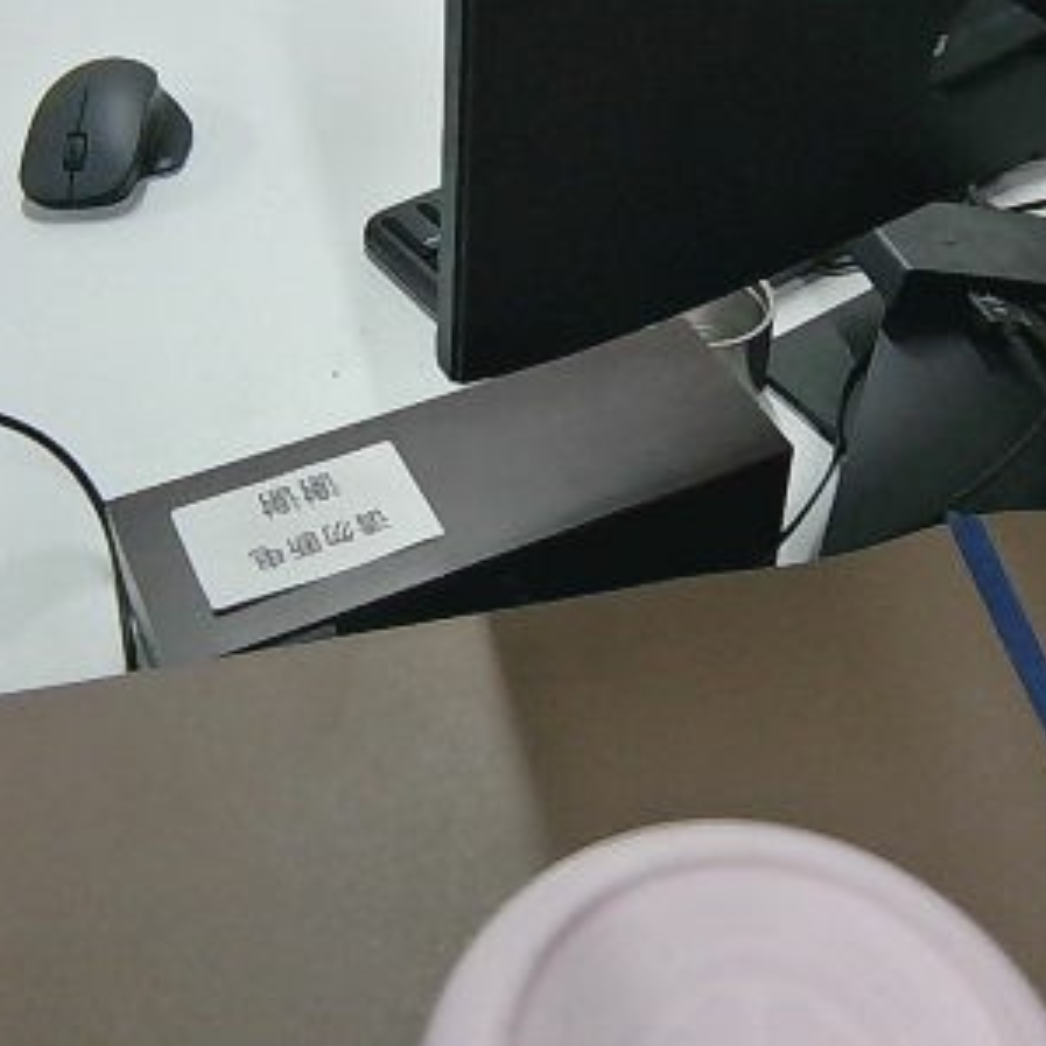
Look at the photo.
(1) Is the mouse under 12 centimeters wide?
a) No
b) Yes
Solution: b)
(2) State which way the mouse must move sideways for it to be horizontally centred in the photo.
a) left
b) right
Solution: b)
